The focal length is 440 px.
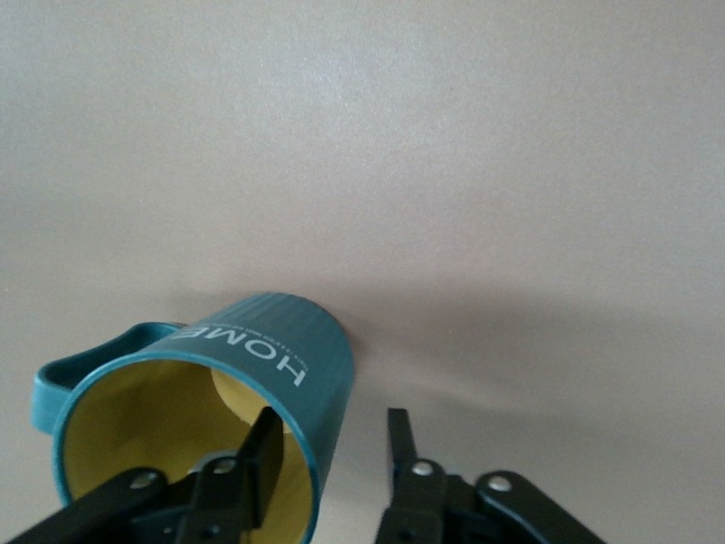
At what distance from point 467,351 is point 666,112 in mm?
135

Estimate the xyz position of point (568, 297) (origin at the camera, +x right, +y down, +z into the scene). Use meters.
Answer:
(0.093, 0.011, 0.201)

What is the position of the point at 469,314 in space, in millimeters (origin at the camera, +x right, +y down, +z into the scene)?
(49, 19, 207)

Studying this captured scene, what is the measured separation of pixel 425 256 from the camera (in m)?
0.205

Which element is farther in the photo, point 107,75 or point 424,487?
point 107,75

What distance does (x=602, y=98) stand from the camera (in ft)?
0.611

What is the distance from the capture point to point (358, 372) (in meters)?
0.218

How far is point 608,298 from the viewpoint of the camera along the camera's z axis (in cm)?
19.9

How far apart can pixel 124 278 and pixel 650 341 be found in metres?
0.258

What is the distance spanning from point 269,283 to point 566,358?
14.7 cm

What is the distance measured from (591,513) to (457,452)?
7.3 cm

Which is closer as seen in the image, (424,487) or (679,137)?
(424,487)

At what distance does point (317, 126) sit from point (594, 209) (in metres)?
0.130

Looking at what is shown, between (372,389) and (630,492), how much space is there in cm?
13.5

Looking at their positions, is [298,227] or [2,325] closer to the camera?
[298,227]

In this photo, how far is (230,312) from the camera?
0.578ft

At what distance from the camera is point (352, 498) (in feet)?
0.751

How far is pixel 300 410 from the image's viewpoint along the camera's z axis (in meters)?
0.133

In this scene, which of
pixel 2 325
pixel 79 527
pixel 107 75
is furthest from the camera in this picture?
pixel 2 325

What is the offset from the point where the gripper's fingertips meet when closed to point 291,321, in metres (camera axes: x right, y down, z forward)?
(-0.019, -0.040, 0.016)

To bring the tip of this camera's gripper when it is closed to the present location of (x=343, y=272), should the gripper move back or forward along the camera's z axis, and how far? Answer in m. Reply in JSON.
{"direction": "forward", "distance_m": 0.047}

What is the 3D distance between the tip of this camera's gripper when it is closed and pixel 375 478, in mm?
79

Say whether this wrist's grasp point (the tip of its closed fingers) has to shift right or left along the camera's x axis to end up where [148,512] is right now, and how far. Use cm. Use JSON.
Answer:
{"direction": "left", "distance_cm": 4.1}

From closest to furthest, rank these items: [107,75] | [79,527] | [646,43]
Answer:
[79,527] < [646,43] < [107,75]

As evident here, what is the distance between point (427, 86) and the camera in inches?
7.62

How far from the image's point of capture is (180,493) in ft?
0.368

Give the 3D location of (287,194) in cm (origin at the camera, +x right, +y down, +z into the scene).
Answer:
(-3.7, -3.8, 20.8)
